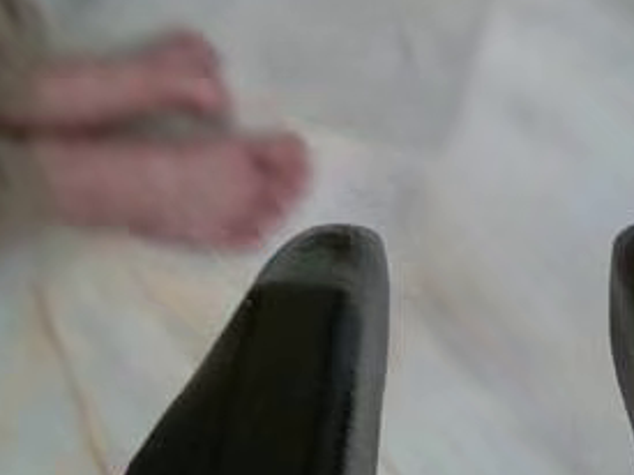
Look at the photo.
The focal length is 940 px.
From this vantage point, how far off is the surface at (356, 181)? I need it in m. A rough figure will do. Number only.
0.72
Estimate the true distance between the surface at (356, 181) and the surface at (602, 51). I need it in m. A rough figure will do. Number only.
0.21
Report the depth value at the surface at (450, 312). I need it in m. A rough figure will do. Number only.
0.68
